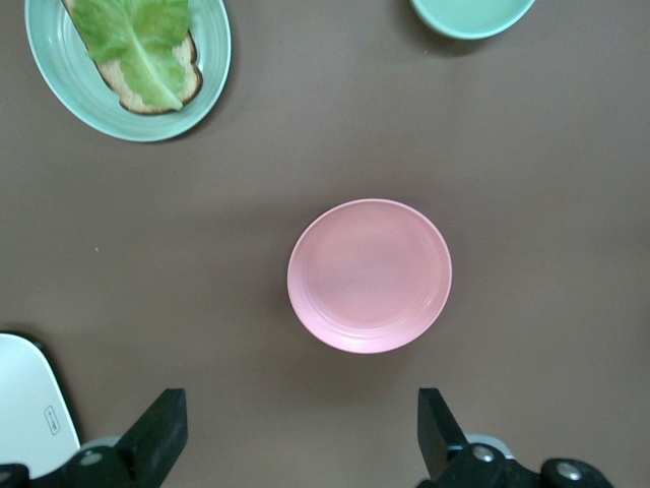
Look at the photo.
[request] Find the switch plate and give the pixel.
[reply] This image doesn't seem to have a switch plate in it.
[request] Where's the pink plate at pixel (370, 276) relative to the claw, left or right? Reply in plain English.
[reply] To reach the pink plate at pixel (370, 276), the hand has to go right.
